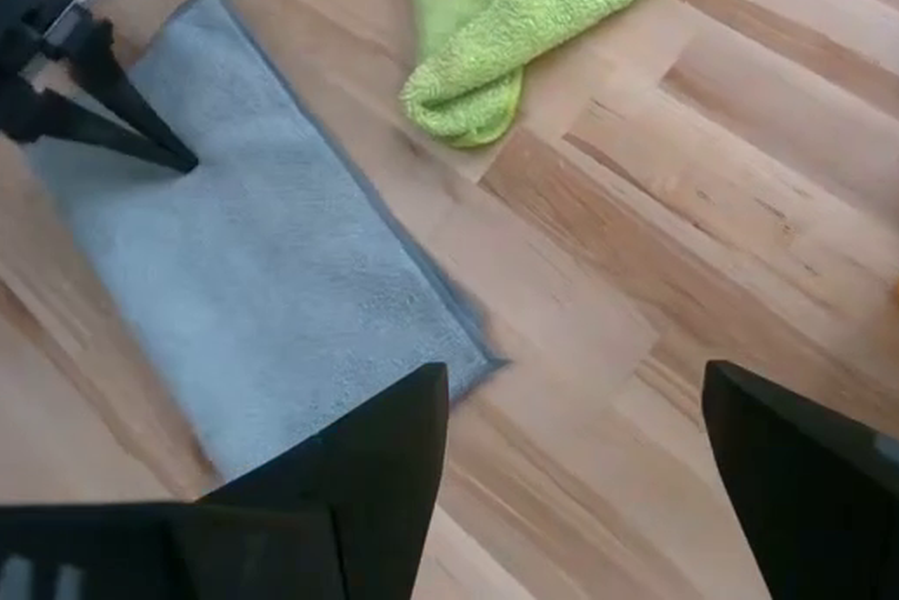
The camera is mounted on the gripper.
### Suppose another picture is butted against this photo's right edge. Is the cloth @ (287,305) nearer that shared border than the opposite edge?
No

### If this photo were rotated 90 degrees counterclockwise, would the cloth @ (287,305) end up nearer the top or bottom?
Bottom

